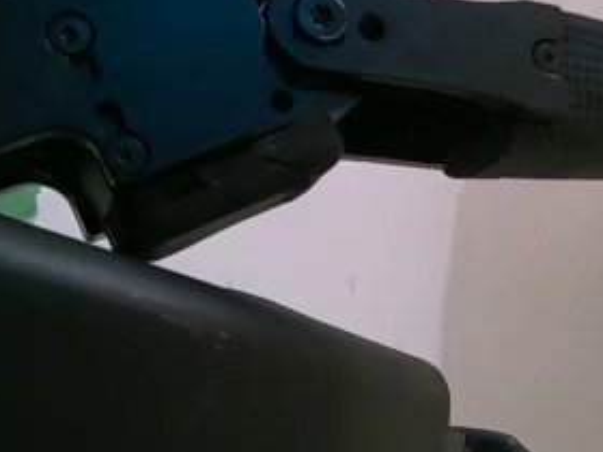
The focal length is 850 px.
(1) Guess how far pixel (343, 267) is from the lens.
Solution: approx. 53.4 centimetres
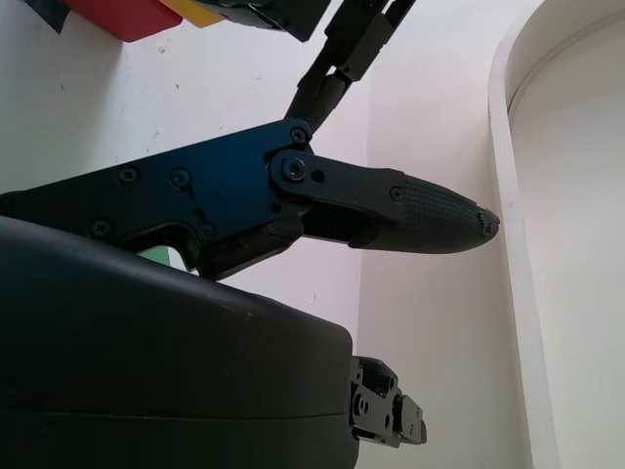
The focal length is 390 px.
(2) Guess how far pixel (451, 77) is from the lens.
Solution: approx. 102.7 centimetres
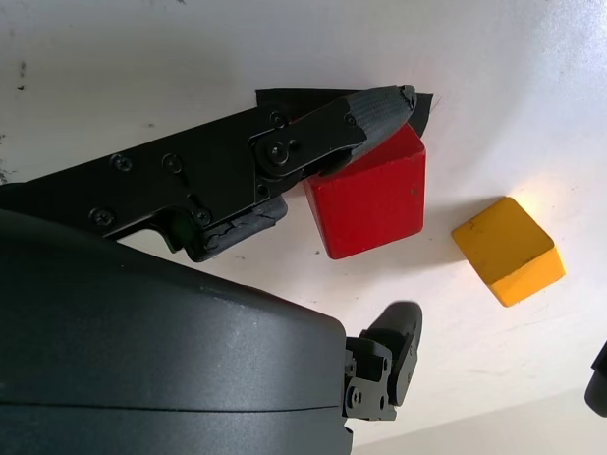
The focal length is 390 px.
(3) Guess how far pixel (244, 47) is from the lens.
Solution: approx. 14.5 centimetres
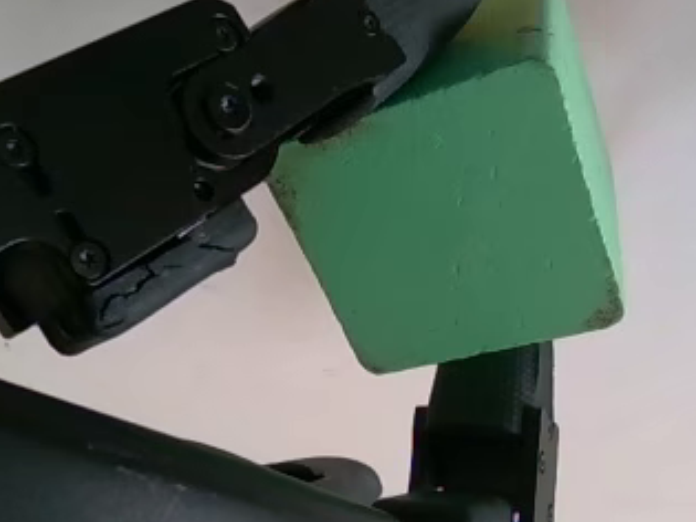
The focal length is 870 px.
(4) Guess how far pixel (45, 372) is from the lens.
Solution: approx. 39.8 centimetres
